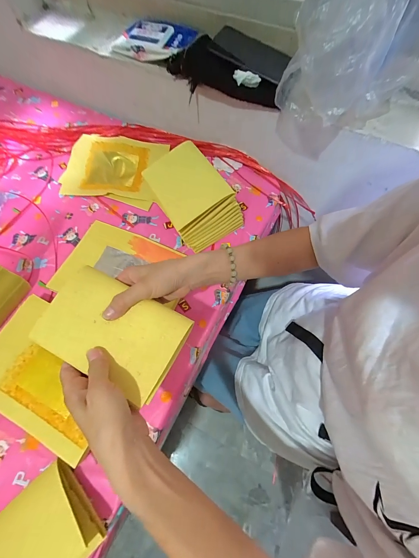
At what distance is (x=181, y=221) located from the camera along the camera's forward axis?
1.824ft

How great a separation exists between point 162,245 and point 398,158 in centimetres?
44.5

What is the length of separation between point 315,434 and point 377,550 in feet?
0.596

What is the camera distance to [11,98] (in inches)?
26.87

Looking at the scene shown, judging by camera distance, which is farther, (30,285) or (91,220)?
(91,220)

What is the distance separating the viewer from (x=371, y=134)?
41.3cm

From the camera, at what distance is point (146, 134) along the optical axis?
0.594 metres

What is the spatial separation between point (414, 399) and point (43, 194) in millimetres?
701

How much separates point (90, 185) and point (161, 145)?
7.44 inches

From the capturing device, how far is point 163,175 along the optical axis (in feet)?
1.592

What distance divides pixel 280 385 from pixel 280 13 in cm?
67.6

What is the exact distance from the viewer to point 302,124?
0.408 metres

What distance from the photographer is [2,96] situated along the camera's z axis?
0.682 m

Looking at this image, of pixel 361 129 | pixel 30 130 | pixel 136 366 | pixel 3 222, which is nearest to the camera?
pixel 136 366

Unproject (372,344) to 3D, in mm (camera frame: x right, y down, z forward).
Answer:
(169, 67, 254)

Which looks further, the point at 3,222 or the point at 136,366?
the point at 3,222

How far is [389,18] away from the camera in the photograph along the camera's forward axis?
0.930 feet

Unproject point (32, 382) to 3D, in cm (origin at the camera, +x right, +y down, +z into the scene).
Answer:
(-27.0, 15.8, 37.5)

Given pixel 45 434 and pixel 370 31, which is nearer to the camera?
pixel 370 31

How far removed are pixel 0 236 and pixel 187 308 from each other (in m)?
0.421

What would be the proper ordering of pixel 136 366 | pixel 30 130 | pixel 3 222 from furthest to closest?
pixel 30 130
pixel 3 222
pixel 136 366

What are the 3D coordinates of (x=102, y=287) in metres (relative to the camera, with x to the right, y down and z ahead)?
(-0.135, 0.011, 0.310)

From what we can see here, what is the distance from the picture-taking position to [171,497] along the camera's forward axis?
22.0 centimetres
